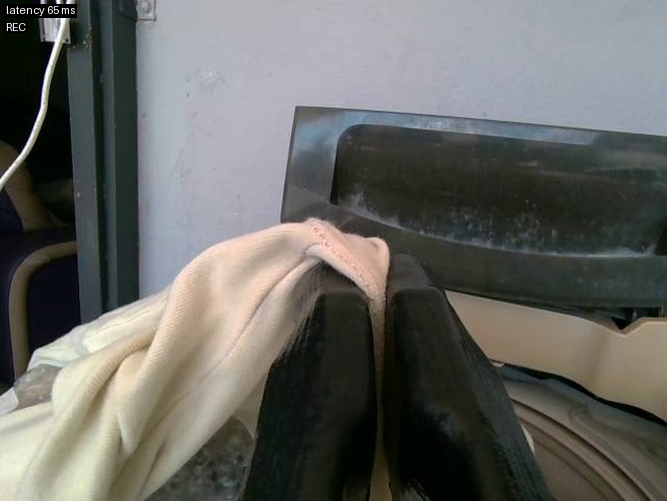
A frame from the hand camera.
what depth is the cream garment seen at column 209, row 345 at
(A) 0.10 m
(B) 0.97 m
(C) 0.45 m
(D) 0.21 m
A
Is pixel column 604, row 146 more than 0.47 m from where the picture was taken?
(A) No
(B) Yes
A
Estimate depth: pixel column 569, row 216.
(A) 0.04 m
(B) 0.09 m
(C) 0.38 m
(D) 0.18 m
C
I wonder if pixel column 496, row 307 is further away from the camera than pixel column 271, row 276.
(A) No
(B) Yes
B
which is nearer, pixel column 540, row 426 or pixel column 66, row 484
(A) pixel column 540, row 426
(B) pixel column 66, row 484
B
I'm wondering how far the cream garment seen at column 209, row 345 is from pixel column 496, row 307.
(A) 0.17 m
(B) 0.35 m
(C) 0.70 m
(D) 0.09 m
B
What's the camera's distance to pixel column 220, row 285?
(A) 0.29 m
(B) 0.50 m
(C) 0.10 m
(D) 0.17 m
C
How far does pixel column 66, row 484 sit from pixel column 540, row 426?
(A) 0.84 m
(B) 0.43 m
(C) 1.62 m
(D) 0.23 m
B
